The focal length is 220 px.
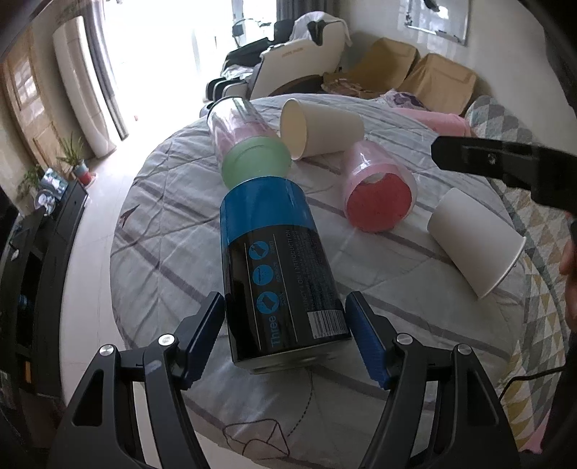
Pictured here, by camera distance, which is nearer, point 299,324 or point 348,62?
point 299,324

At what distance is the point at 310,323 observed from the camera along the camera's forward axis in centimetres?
8.8

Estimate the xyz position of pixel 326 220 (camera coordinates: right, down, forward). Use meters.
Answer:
(0.037, -0.015, 0.192)

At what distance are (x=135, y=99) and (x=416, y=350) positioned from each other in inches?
128.43

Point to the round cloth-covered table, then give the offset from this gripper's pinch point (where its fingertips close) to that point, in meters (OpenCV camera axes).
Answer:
(173,217), offset (-0.106, -0.055, 0.066)

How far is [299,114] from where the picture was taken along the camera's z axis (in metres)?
0.20

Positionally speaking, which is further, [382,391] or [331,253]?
[331,253]

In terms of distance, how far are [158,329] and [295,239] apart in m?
0.12

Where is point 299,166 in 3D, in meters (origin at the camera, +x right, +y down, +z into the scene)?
(0.017, -0.079, 0.237)

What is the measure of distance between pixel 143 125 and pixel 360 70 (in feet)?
7.72

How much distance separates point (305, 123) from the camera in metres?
0.19

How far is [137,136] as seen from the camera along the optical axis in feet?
5.92

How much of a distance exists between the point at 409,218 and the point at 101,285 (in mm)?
1306

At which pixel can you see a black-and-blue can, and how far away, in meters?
(278, 274), 0.100 meters

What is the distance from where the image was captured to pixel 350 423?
97mm

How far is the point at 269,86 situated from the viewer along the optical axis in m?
1.31

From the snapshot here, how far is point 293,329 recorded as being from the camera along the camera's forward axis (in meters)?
0.09

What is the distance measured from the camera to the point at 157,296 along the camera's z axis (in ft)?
0.49

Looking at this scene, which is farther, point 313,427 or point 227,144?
point 227,144
